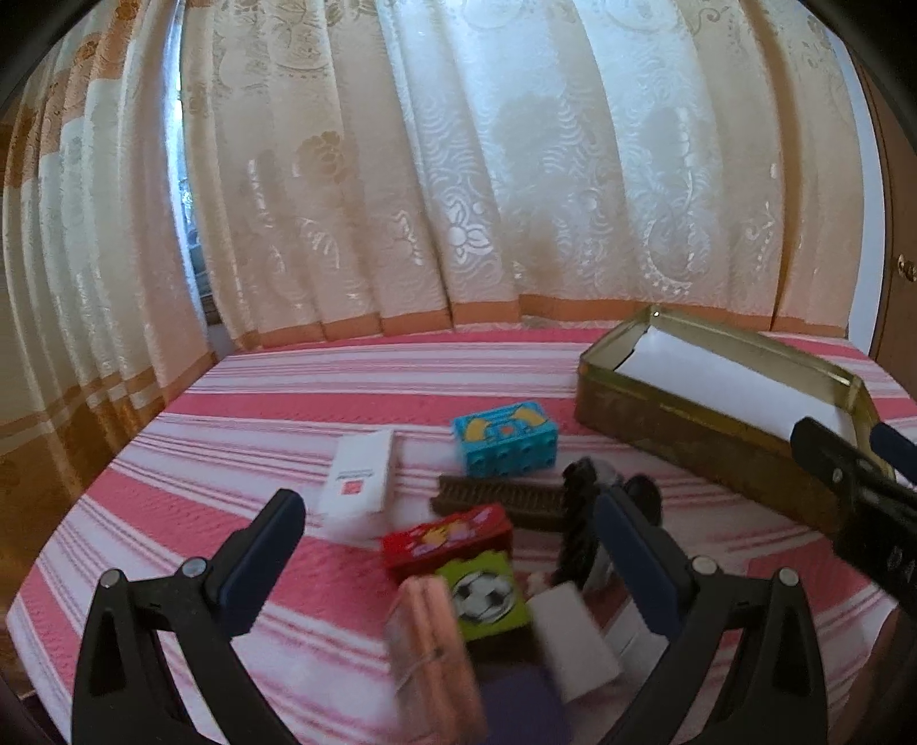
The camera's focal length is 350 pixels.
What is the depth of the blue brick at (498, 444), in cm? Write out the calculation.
Real size ≈ 6.6 cm
Edge pixels: (458, 454), (558, 430)
Size in pixels = sqrt((558 - 458)^2 + (454 - 430)^2) = 103 px
Distance = focal length * real size / size in pixels = 350 * 6.6 / 103 = 22.4 cm
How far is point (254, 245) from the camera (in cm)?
41.6
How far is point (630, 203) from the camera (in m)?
0.352
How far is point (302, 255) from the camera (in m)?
0.427
